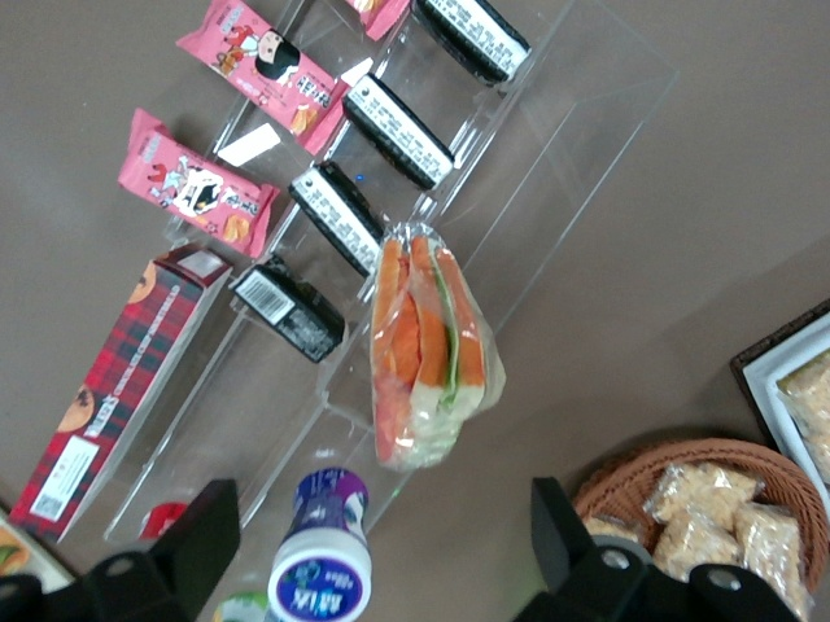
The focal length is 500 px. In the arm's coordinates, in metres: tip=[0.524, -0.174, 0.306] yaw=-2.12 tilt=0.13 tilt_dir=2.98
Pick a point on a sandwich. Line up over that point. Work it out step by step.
Sandwich: at (429, 342)
Going straight down, the gripper lands at: (391, 390)
Gap right in the picture: about 0.018 m
Gap up in the picture: about 0.020 m
Picture right, in the arm's axes = (cos(yaw), sin(yaw)) = (cos(-2.12), sin(-2.12)) = (-0.522, -0.853)
Picture up, in the arm's axes = (-sin(yaw), cos(yaw)) = (0.853, -0.522)
Move = gap right * picture right + gap up * picture up = 0.018 * (-0.522, -0.853) + 0.020 * (0.853, -0.522) = (0.008, -0.026) m
Target = tip + move = (0.524, -0.174) + (0.008, -0.026) = (0.532, -0.200) m
Distance to move = sqrt(0.008^2 + (-0.026)^2) = 0.027 m
Lined up before the move (within 0.02 m)? 0.027 >= 0.02, so no
